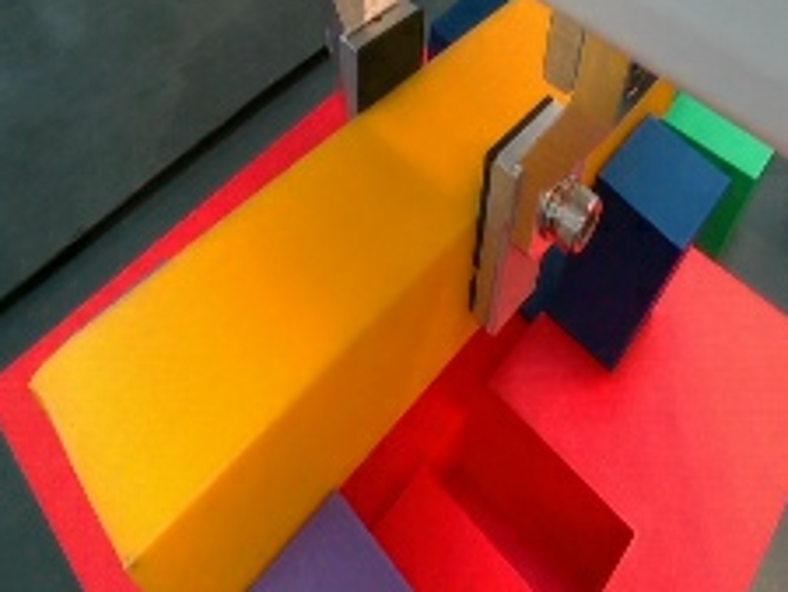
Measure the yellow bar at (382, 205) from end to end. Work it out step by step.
Physical span ~ 14.1 cm
Endpoints: (105, 525), (544, 20)
Span in the image = sqrt((544 - 105)**2 + (525 - 20)**2) = 669 px
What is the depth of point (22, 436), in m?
0.193
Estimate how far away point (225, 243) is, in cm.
11.1
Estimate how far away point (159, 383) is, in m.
0.095
